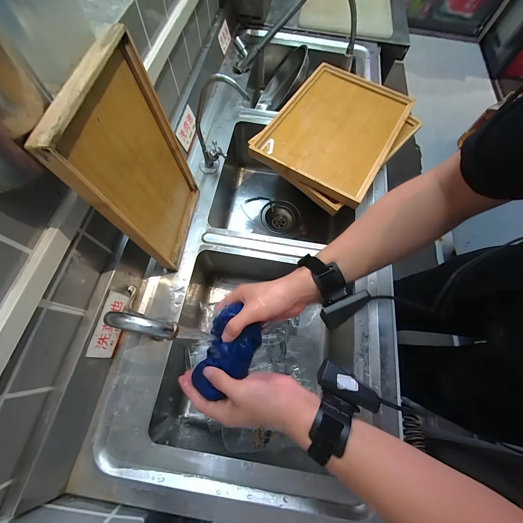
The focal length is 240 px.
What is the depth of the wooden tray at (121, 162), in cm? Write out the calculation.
Opposite edges: (31, 132), (181, 260)
True span ≈ 29.2 cm
Span in pixels = sqrt((181 - 31)^2 + (260 - 132)^2) = 197 px
Distance = focal length * true span / span in pixels = 240 * 29.2 / 197 = 35.6 cm
